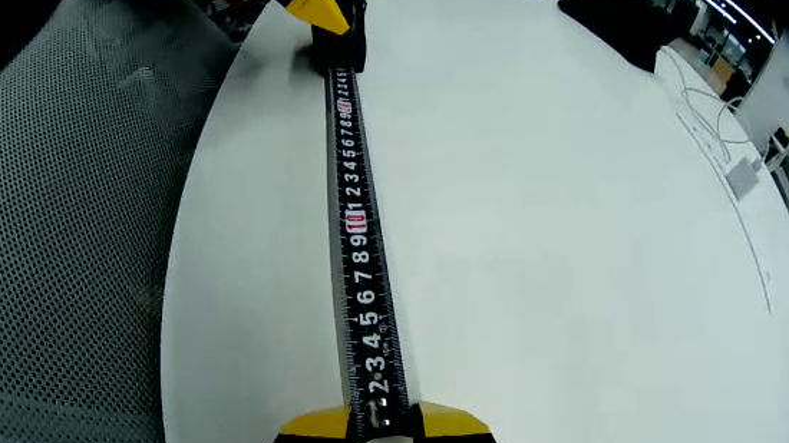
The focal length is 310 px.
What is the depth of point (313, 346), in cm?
14.0
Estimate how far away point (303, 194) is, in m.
0.175
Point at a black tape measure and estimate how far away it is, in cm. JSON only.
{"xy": [369, 340], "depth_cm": 12.6}
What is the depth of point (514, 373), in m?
0.130
